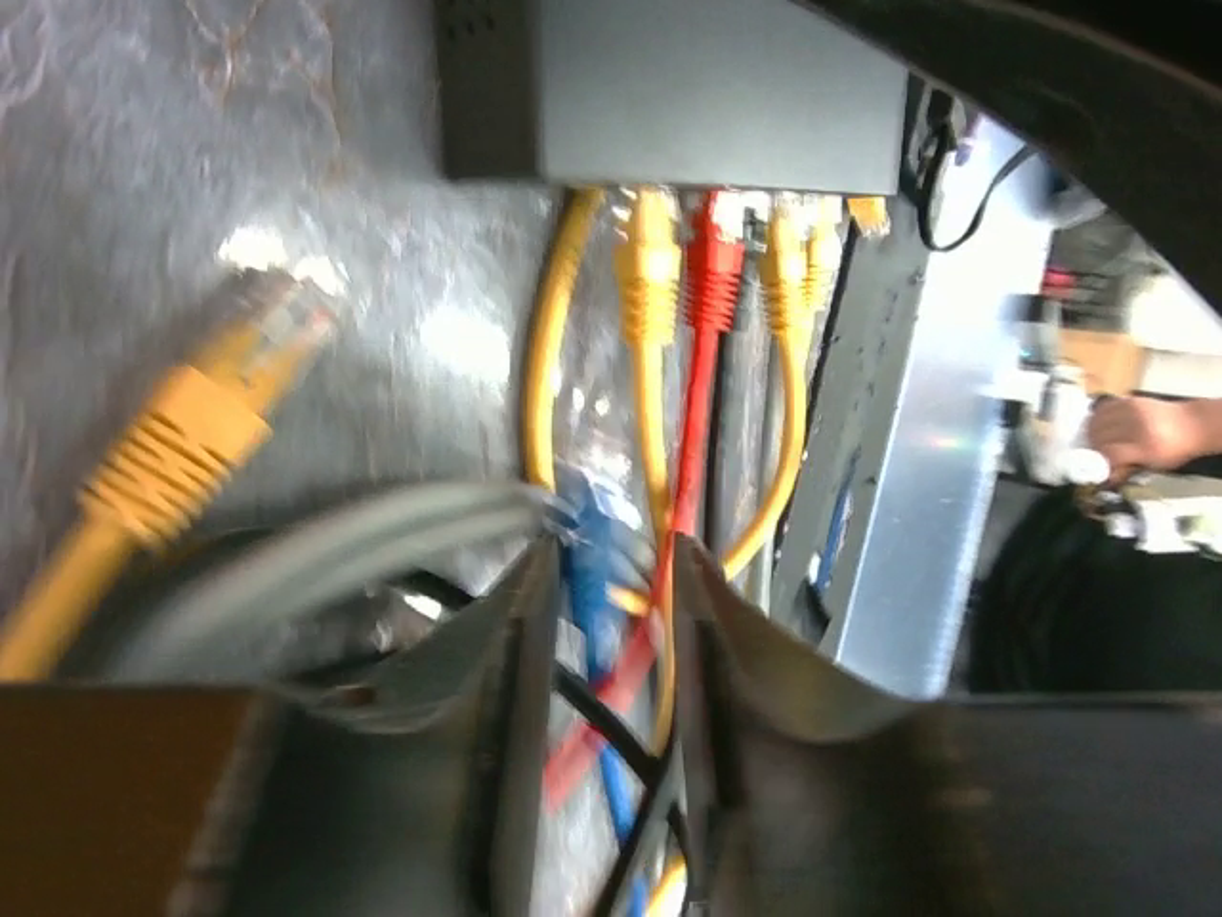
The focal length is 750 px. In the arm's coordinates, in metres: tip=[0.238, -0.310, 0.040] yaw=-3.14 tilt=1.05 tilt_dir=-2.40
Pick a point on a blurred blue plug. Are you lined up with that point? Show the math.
Blurred blue plug: at (583, 574)
Where the gripper would land if it went straight down: (518, 527)
Gap right in the picture ≈ 0.014 m
Gap up in the picture ≈ -0.014 m
Picture right, in the arm's axes = (cos(yaw), sin(yaw)) = (cos(-3.14), sin(-3.14)) = (-1.000, -0.002)
Picture up, in the arm's axes = (-sin(yaw), cos(yaw)) = (0.002, -1.000)
Move = gap right × picture right + gap up × picture up = 0.014 × (-1.000, -0.002) + (-0.014) × (0.002, -1.000) = (-0.014, 0.014) m
New position = tip + move = (0.238, -0.310) + (-0.014, 0.014) = (0.224, -0.296) m
Length of the move = √((-0.014)² + 0.014²) = 0.01980 m
Lined up (within 0.02 m)? 0.01980 < 0.02, so yes
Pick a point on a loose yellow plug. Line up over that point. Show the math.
Loose yellow plug: at (201, 411)
Where the gripper would land if it went straight down: (518, 527)
Gap right in the picture ≈ -0.066 m
Gap up in the picture ≈ 0.037 m
Picture right, in the arm's axes = (cos(yaw), sin(yaw)) = (cos(-3.14), sin(-3.14)) = (-1.000, -0.002)
Picture up, in the arm's axes = (-sin(yaw), cos(yaw)) = (0.002, -1.000)
Move = gap right × picture right + gap up × picture up = -0.066 × (-1.000, -0.002) + 0.037 × (0.002, -1.000) = (0.066, -0.037) m
New position = tip + move = (0.238, -0.310) + (0.066, -0.037) = (0.304, -0.347) m
Length of the move = √(0.066² + (-0.037)²) = 0.076 m
Lined up to begin with (within 0.02 m)? 0.076 ≥ 0.02, so no
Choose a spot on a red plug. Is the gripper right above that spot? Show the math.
Red plug: at (711, 277)
Where the gripper would land if it went straight down: (518, 527)
Gap right in the picture ≈ 0.057 m
Gap up in the picture ≈ 0.053 m
Picture right, in the arm's axes = (cos(yaw), sin(yaw)) = (cos(-3.14), sin(-3.14)) = (-1.000, -0.002)
Picture up, in the arm's axes = (-sin(yaw), cos(yaw)) = (0.002, -1.000)
Move = gap right × picture right + gap up × picture up = 0.057 × (-1.000, -0.002) + 0.053 × (0.002, -1.000) = (-0.057, -0.053) m
New position = tip + move = (0.238, -0.310) + (-0.057, -0.053) = (0.181, -0.363) m
Length of the move = √((-0.057)² + (-0.053)²) = 0.078 m
Lined up (within 0.02 m)? 0.078 ≥ 0.02, so no
